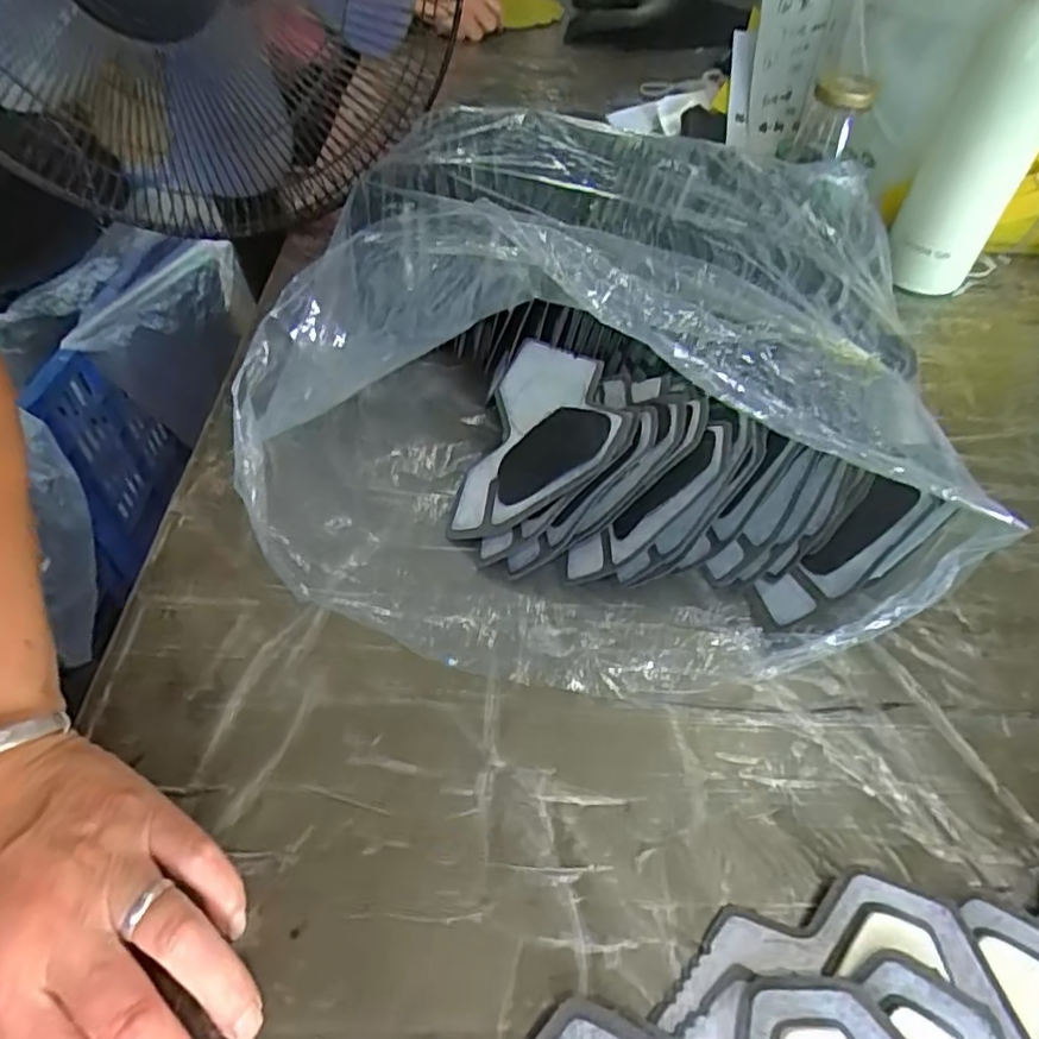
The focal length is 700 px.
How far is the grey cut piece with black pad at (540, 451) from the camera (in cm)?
38.0
